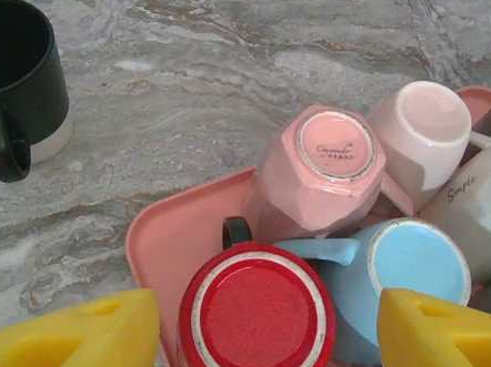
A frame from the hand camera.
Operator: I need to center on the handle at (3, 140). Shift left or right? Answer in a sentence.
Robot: To bring the tool in line with the handle at (3, 140), nudge it left.
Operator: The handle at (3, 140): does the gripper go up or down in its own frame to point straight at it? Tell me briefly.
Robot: Go down.
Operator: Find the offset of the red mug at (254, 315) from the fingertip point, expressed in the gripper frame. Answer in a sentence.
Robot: The displacement from the fingertips to the red mug at (254, 315) in the end-effector frame is 0.006m to the left, 0.103m down and 0.097m forward.
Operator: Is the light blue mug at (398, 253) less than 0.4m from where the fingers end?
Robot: yes
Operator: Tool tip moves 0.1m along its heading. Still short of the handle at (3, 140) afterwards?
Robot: yes
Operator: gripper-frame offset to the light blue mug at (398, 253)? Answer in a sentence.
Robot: The gripper should go 0.070m to the right, 0.079m down and 0.118m forward.
